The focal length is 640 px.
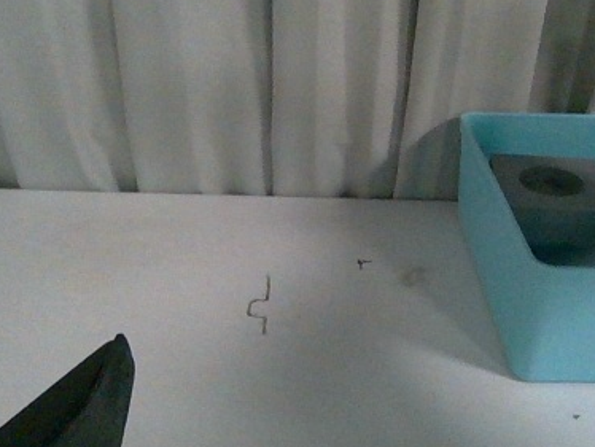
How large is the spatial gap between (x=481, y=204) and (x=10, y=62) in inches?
16.37

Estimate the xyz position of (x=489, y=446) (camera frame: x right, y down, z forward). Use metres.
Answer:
(0.119, 0.138, 0.389)

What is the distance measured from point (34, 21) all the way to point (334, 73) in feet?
0.834

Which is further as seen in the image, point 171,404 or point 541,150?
point 541,150

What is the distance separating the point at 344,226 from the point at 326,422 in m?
0.229

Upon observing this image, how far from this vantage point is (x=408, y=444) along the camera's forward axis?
39.2cm

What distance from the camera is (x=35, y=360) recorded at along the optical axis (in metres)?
0.459

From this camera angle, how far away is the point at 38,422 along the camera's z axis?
0.080 m

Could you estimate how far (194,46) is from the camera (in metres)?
0.538

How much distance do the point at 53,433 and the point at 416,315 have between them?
0.435 m

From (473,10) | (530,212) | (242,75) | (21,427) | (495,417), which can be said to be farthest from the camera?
(242,75)

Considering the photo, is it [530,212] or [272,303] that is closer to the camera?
[530,212]

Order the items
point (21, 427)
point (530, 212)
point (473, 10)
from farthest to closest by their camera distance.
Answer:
point (473, 10), point (530, 212), point (21, 427)

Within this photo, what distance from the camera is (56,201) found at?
641 millimetres

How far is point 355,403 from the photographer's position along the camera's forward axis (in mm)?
421

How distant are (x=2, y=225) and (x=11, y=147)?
0.074 m

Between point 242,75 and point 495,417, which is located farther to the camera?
point 242,75

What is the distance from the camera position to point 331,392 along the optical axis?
0.429 meters

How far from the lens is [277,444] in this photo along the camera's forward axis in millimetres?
394

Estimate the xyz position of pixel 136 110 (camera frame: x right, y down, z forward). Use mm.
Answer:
(-145, -102, 577)

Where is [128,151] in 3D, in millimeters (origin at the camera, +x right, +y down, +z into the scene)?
(-163, -69, 619)

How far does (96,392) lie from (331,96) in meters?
0.497

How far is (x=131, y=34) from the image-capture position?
53.2cm
